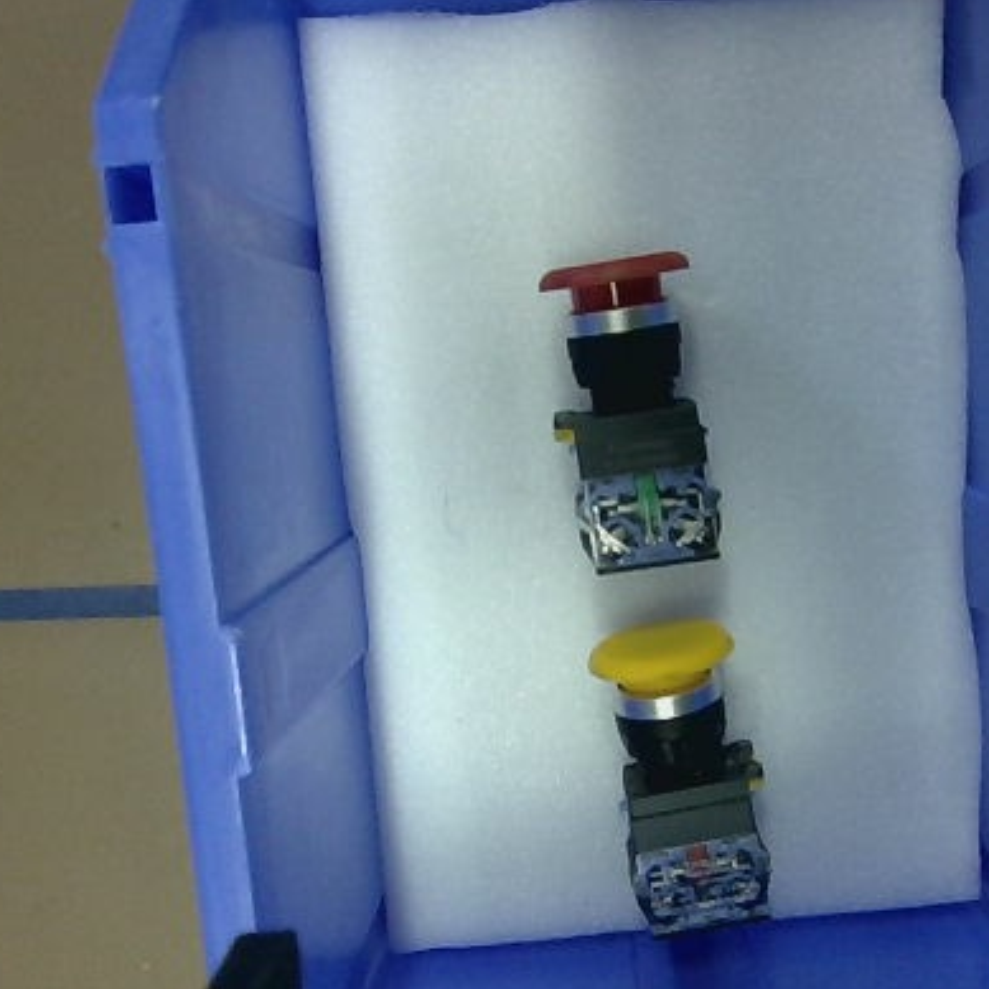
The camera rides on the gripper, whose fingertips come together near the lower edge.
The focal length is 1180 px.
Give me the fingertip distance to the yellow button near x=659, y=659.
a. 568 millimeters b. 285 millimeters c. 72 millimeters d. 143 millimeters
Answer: d.
